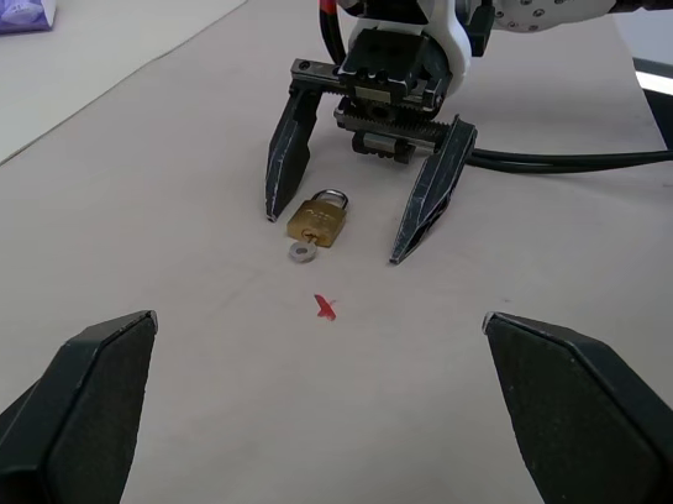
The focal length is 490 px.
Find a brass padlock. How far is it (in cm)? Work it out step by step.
Pixel: (317, 222)
Opposite edges: (300, 206), (341, 227)
Span in the image = sqrt((341 - 300)^2 + (227 - 206)^2) = 46 px
Real span: about 2.4 cm
Distance = focal length * real span / span in the image = 490 * 2.4 / 46 = 25.6 cm
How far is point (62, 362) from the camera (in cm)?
7.1
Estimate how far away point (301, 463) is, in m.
0.155
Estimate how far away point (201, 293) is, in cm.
22.3
